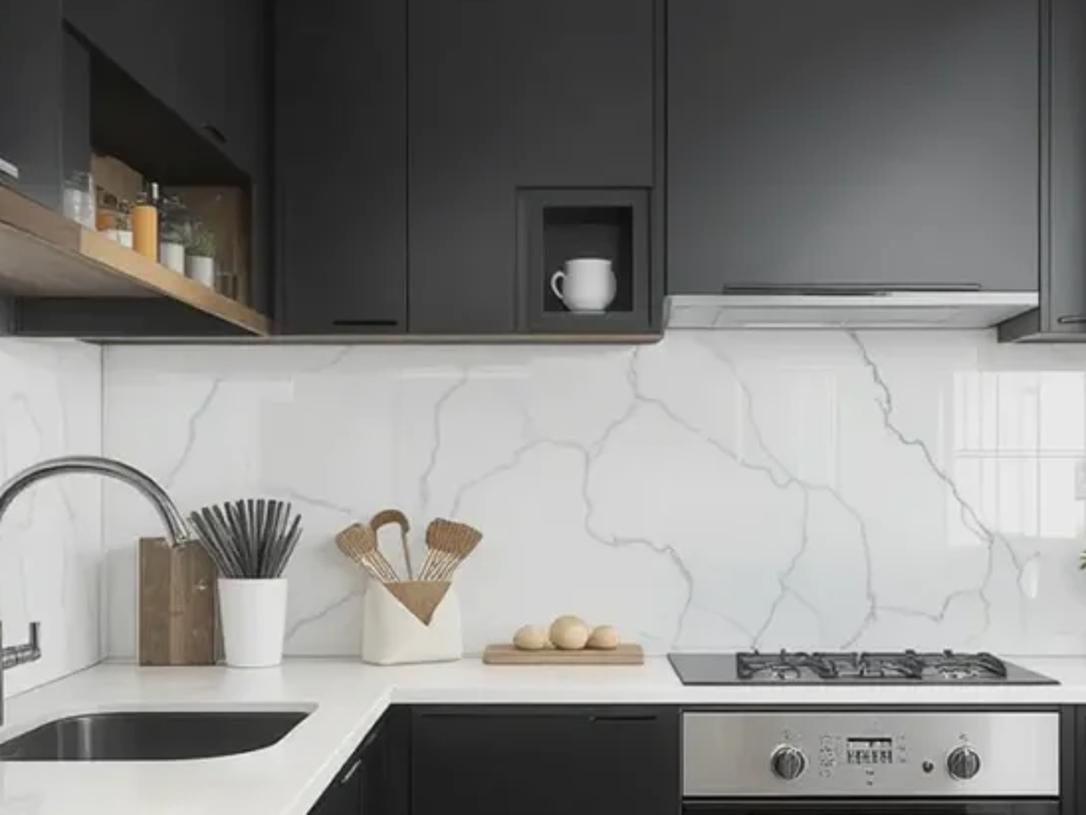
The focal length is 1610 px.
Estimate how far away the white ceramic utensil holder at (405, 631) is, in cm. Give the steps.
Edges: (361, 624), (462, 624)
Physical size ≈ 19.4 cm
Size in the image = 462 - 361 = 101 px
Depth = focal length * physical size / size in the image = 1610 * 19.4 / 101 = 309.2 cm
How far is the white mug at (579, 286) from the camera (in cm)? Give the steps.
Edges: (550, 286), (616, 286)
Physical size ≈ 12.8 cm
Size in the image = 616 - 550 = 66 px
Depth = focal length * physical size / size in the image = 1610 * 12.8 / 66 = 312.2 cm
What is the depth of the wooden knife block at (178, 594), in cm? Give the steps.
Edges: (161, 536), (160, 667)
Physical size ≈ 25.8 cm
Size in the image = sqrt((161 - 160)^2 + (667 - 536)^2) = 131 px
Depth = focal length * physical size / size in the image = 1610 * 25.8 / 131 = 317.1 cm
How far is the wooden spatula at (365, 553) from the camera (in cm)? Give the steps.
Edges: (345, 528), (395, 578)
Physical size ≈ 14.1 cm
Size in the image = sqrt((395 - 345)^2 + (578 - 528)^2) = 71 px
Depth = focal length * physical size / size in the image = 1610 * 14.1 / 71 = 319.7 cm
